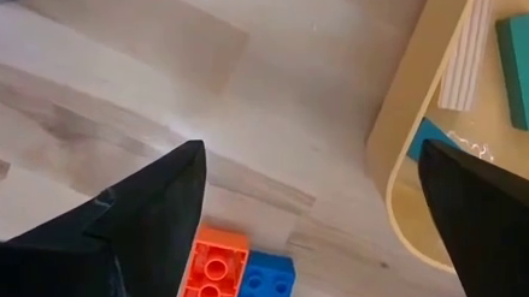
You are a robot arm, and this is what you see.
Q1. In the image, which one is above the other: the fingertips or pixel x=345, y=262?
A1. The fingertips appear above pixel x=345, y=262 in the image.

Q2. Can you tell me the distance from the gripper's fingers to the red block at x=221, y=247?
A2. Roughly 14.4 centimeters.

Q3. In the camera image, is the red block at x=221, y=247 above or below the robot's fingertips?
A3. In the camera image, the red block at x=221, y=247 is below the robot's fingertips.

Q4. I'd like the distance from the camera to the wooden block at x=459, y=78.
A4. Maybe 23.8 centimeters.

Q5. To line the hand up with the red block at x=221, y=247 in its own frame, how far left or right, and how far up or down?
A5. It's 4.8 centimeters to the left and 10.6 centimeters down in the gripper's frame.

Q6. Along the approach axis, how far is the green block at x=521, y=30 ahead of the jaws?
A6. Looks like 14.2 centimeters.

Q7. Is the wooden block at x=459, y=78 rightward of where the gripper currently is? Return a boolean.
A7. True

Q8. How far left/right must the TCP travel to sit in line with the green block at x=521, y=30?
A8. My estimate is 13.4 centimeters to the right.

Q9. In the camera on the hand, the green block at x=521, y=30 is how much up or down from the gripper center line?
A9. Looks like 0.9 centimeters up.

